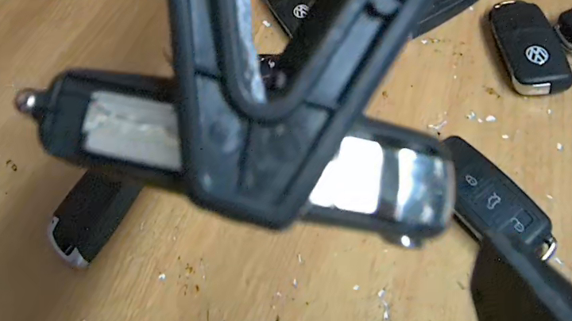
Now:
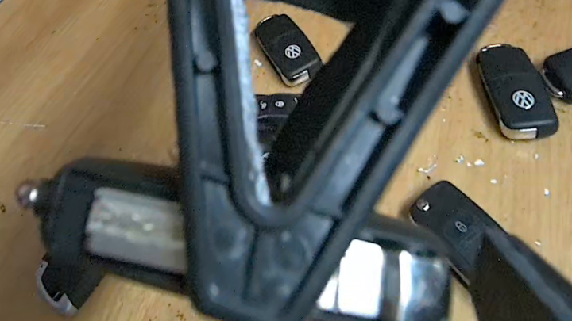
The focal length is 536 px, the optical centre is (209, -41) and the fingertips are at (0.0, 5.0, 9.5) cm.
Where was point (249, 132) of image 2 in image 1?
[244, 33]
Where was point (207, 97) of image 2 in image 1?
out of view
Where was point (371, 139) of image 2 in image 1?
[368, 32]
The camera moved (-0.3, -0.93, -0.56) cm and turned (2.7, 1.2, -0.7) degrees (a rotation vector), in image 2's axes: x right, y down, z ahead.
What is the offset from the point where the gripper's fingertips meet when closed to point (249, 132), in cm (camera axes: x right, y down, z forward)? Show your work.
Match in image 1: (244, 33)
Lens distortion: small, but non-square pixels can throw off triangulation
Estimated depth ≈ 7.6 cm
Right of the camera ≈ 0.6 cm
Down from the camera ≈ 2.3 cm
From the fingertips = (right, down, depth) - fingertips = (0.6, 2.3, 7.6) - (0.0, 5.0, 9.5) = (0.6, -2.7, -1.9) cm
Between the fingers? no
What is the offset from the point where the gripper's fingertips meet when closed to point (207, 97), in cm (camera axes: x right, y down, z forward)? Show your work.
Match in image 1: out of view, so can't triangulate
Estimated depth ≈ 7.8 cm
Right of the camera = (x - centre x) · depth / focal length = (207 - 209) · 7.8 / 536 = 0.0 cm
Down from the camera = (y - centre y) · depth / focal length = (97 - (-41)) · 7.8 / 536 = 2.0 cm
From the fingertips = (right, down, depth) - fingertips = (0.0, 2.0, 7.8) - (0.0, 5.0, 9.5) = (0.0, -3.0, -1.7) cm
Between the fingers? no
